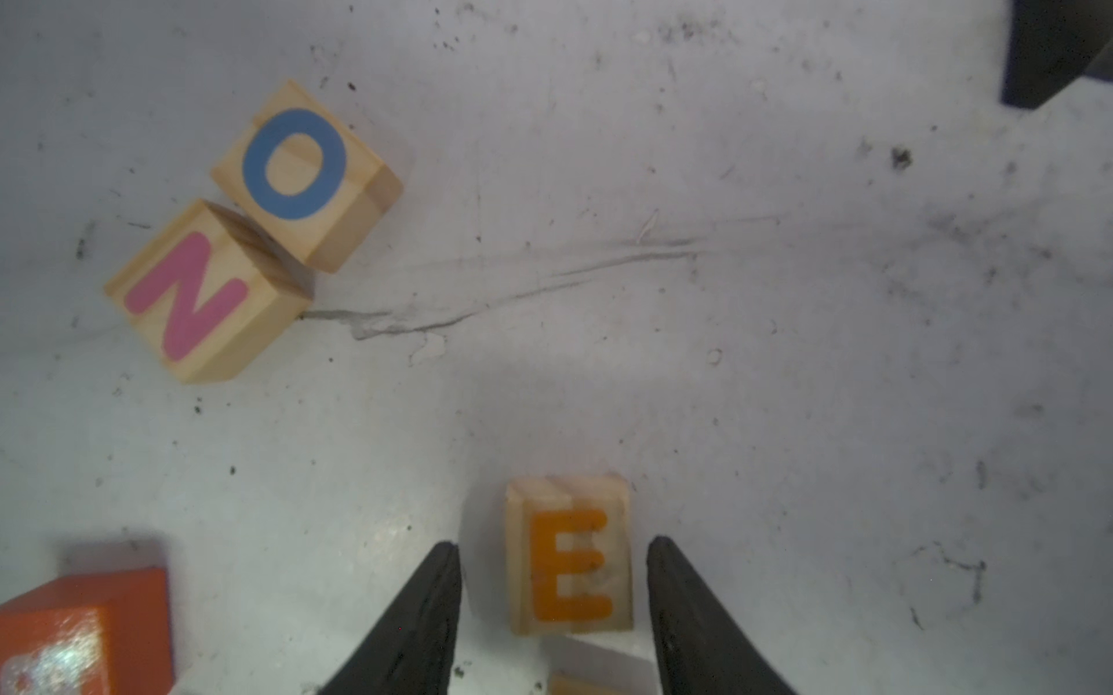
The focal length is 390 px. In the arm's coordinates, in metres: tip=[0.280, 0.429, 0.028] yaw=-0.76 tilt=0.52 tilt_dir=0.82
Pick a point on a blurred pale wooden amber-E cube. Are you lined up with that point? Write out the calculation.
Blurred pale wooden amber-E cube: pixel (570, 557)
Spot straight below the gripper: (552, 564)
Error right in the image: about 0.004 m
Error up in the image: about 0.004 m
Image right, in the arm's axes = (cos(yaw), sin(yaw)) = (cos(-0.76), sin(-0.76)) = (0.725, -0.689)
Image up, in the arm's axes = (-sin(yaw), cos(yaw)) = (0.689, 0.725)
Move = error right * image right + error up * image up = 0.004 * (0.725, -0.689) + 0.004 * (0.689, 0.725) = (0.006, 0.000) m
Target = tip + move = (0.280, 0.429) + (0.006, 0.000) = (0.286, 0.429) m
Distance to move = sqrt(0.006^2 + 0.000^2) = 0.006 m
Lined up (within 0.02 m)? 0.006 < 0.02, so yes
